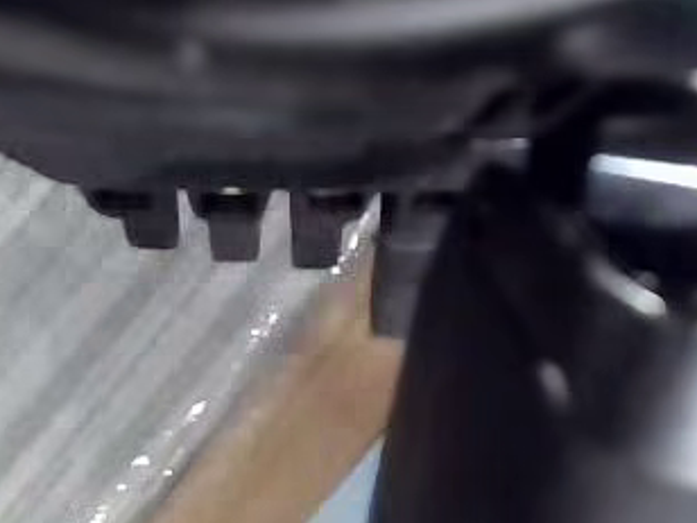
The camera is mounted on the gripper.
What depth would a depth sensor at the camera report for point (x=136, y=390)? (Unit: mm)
746 mm

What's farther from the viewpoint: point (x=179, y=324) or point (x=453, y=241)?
point (x=179, y=324)

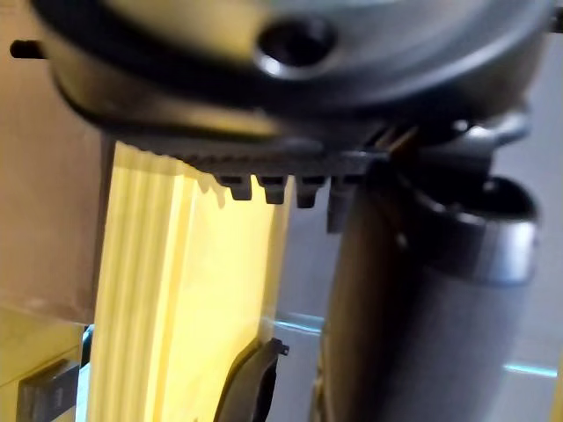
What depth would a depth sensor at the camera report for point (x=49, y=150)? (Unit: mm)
344 mm

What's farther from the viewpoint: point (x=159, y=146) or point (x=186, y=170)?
point (x=186, y=170)

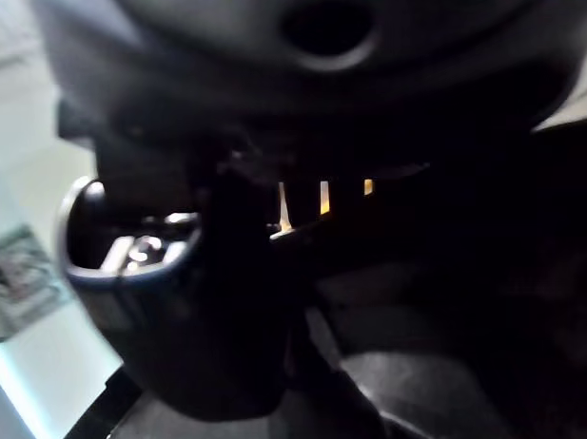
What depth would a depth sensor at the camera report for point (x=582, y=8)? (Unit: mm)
55 mm

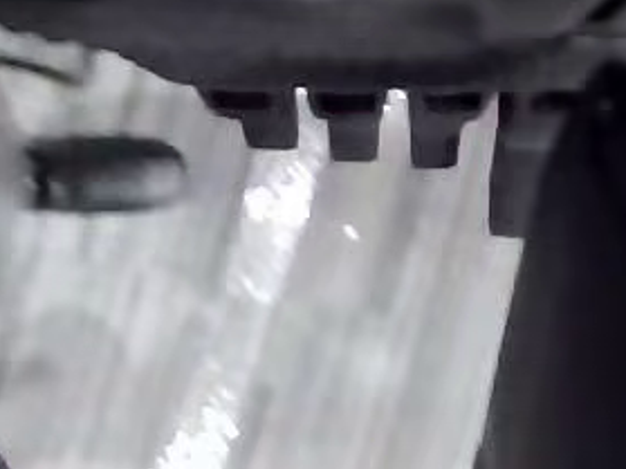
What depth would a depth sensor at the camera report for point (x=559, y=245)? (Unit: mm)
64 mm

